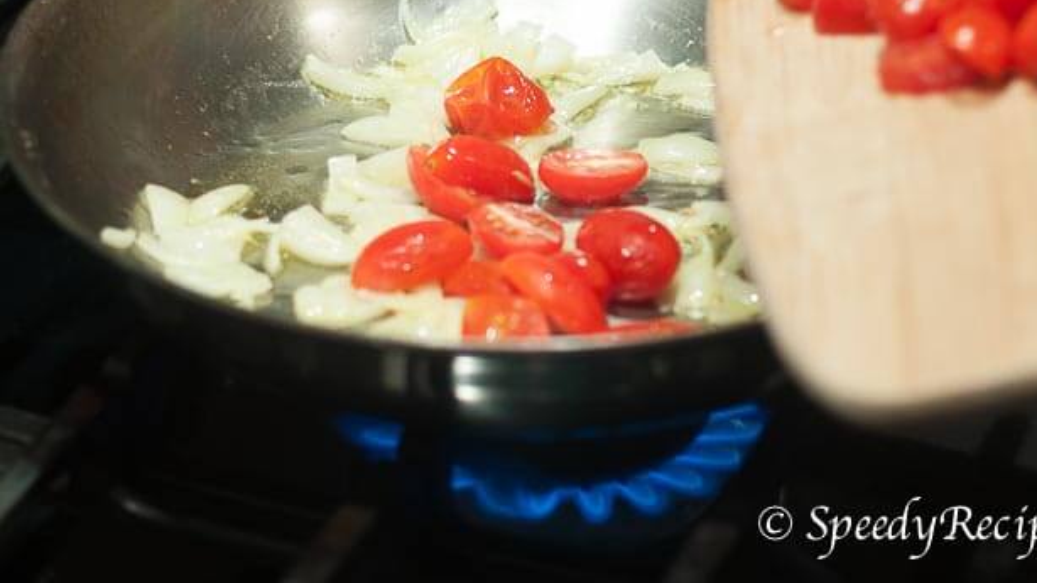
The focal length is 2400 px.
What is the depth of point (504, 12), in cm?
72.8
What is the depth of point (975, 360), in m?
0.463
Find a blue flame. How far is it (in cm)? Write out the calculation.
Location: (588, 495)
Edge pixels: (345, 438), (743, 462)
Apparent size = √((743 - 345)² + (462 - 438)²) = 399 px
Real size ≈ 9.7 cm
Distance = focal length · real size / apparent size = 2400 · 9.7 / 399 = 58.3 cm
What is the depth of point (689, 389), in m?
0.524
